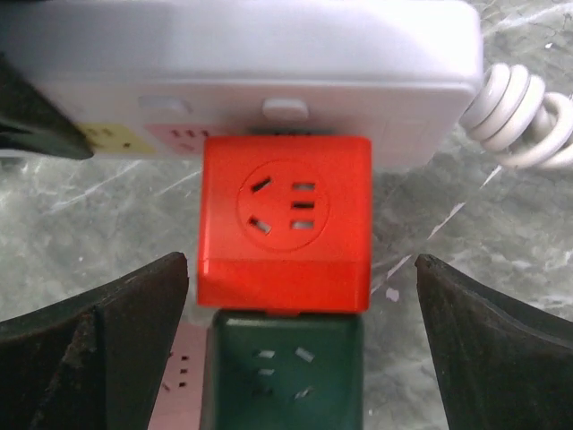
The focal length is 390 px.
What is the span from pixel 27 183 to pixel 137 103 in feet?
0.74

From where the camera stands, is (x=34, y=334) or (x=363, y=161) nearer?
(x=34, y=334)

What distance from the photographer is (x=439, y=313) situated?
11.7cm

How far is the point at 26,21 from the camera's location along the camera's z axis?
12.7 cm

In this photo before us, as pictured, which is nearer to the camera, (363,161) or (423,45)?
(423,45)

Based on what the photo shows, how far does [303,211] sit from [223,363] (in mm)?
59

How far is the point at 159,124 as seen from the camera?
14.5 centimetres

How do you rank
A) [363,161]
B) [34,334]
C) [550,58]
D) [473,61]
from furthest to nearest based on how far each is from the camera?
1. [550,58]
2. [363,161]
3. [473,61]
4. [34,334]

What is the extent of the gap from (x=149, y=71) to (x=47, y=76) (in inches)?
1.30

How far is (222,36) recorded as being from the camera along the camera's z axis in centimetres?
11.7

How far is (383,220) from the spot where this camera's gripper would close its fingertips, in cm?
8.2

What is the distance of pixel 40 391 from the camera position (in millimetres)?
74

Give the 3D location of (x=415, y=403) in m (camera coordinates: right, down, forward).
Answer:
(0.065, 0.094, 0.189)

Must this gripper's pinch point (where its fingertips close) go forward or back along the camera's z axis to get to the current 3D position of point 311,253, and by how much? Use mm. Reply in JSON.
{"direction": "back", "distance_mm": 22}

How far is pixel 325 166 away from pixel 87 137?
0.10 meters

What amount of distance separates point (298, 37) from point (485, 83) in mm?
72

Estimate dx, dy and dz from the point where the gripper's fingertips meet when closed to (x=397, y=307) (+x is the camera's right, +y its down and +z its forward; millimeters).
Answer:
(53, 31, 52)

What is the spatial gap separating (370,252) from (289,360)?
0.05 metres

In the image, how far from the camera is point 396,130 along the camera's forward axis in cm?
13.4

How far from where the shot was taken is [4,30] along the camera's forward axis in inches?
5.04

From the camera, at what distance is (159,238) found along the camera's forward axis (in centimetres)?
25.7

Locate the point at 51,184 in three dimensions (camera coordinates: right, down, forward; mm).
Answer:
(-172, -23, 297)

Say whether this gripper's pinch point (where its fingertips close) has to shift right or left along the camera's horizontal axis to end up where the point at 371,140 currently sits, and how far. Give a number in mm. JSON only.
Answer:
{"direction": "right", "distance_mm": 26}

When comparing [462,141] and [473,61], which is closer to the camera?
[473,61]

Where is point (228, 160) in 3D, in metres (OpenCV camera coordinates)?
(-0.019, -0.018, 0.134)

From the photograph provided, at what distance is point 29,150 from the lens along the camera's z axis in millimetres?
160

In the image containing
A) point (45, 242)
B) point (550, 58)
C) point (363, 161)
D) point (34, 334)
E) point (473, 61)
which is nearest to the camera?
point (34, 334)
